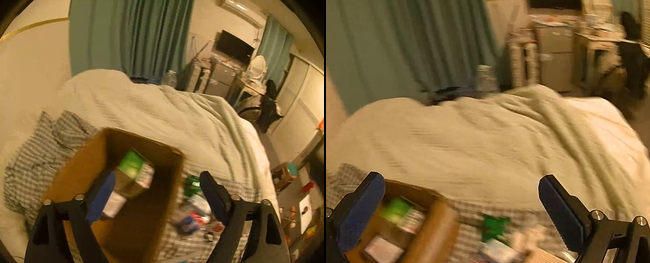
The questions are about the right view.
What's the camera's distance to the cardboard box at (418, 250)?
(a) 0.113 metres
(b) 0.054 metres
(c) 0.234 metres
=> (c)
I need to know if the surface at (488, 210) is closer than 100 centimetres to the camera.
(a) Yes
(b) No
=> (a)
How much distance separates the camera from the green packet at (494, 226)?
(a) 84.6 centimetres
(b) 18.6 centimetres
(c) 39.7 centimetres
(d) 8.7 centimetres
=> (c)
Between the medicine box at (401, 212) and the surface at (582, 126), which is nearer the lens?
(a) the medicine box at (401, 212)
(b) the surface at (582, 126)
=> (a)
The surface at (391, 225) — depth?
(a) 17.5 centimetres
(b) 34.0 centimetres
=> (b)
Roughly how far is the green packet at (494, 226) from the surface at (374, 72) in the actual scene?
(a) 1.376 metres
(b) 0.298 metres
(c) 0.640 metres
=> (a)
